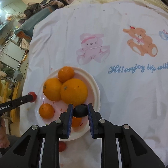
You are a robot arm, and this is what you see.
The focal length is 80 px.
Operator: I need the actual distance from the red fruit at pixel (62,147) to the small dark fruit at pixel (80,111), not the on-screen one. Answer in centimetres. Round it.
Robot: 13
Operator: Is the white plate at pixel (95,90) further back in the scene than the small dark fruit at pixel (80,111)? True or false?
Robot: True.
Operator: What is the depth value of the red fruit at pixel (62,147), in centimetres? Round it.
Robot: 15
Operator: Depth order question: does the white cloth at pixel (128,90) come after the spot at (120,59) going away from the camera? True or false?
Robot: False.
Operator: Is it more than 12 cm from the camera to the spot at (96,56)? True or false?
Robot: True.
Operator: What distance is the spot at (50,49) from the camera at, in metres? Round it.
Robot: 0.30
